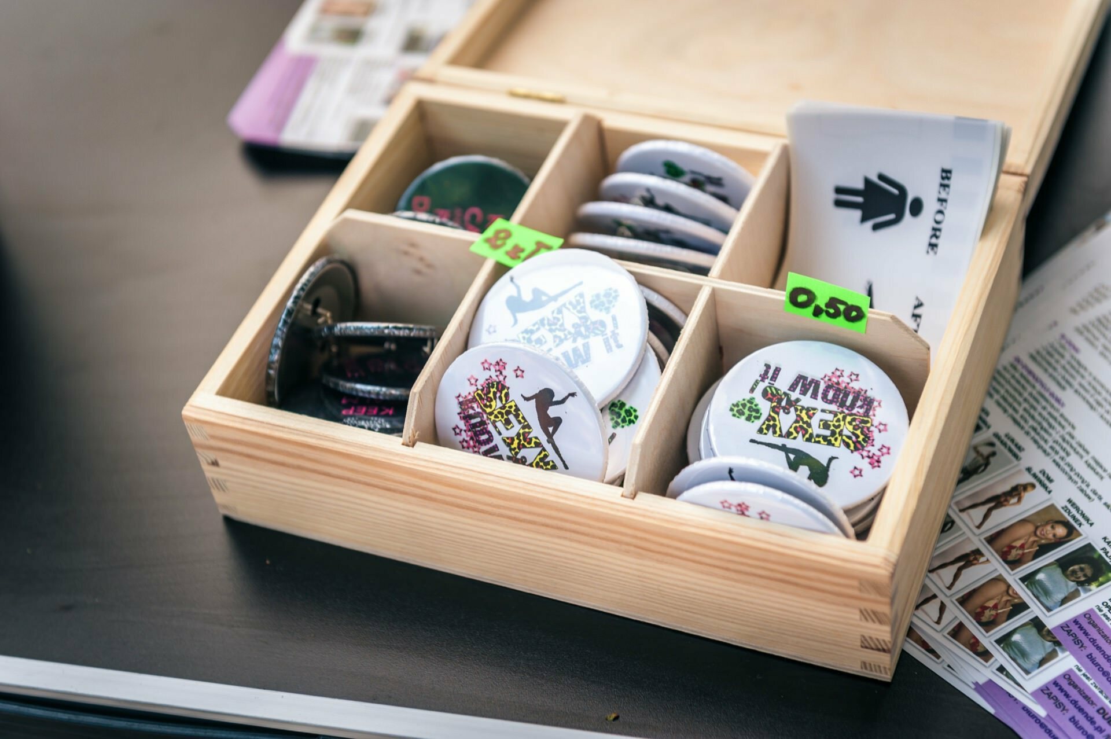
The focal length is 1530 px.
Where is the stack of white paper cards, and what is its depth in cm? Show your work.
Location: (891, 205)
Edge pixels: (820, 102), (956, 300)
Size in the image = √((956 - 820)² + (300 - 102)²) = 240 px
Real size ≈ 8.6 cm
Depth = focal length · real size / size in the image = 1530 · 8.6 / 240 = 54.8 cm
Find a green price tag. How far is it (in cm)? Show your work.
Location: (514, 242)
Edge pixels: (472, 243), (562, 243)
Size in the image = 562 - 472 = 90 px
Real size ≈ 3.2 cm
Depth = focal length · real size / size in the image = 1530 · 3.2 / 90 = 54.4 cm
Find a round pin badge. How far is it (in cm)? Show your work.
Location: (811, 417)
Edge pixels: (718, 388), (900, 444)
Size in the image = √((900 - 718)² + (444 - 388)²) = 190 px
Real size ≈ 6.2 cm
Depth = focal length · real size / size in the image = 1530 · 6.2 / 190 = 49.9 cm
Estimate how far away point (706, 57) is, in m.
0.650
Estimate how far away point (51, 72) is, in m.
0.769
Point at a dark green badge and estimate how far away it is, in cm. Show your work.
Location: (467, 191)
Edge pixels: (401, 195), (528, 187)
Size in the image = √((528 - 401)² + (195 - 187)²) = 127 px
Real size ≈ 5.0 cm
Depth = focal length · real size / size in the image = 1530 · 5.0 / 127 = 60.2 cm
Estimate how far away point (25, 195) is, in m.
0.696
